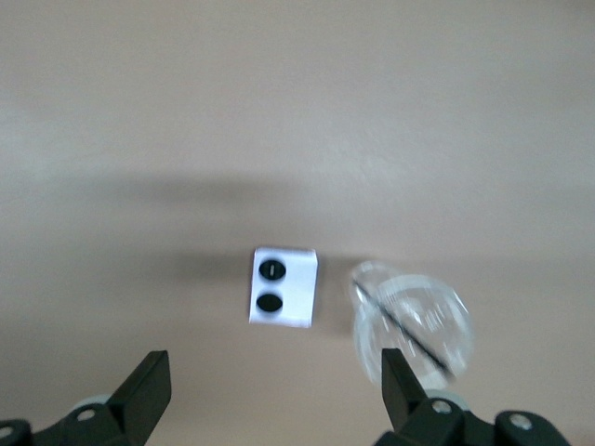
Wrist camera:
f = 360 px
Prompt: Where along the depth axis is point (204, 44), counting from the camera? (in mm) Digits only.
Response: 393

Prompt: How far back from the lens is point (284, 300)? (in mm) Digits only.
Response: 425

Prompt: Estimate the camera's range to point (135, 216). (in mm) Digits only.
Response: 418

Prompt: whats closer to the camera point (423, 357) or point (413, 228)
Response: point (423, 357)

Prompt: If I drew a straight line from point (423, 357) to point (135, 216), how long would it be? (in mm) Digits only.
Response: 340

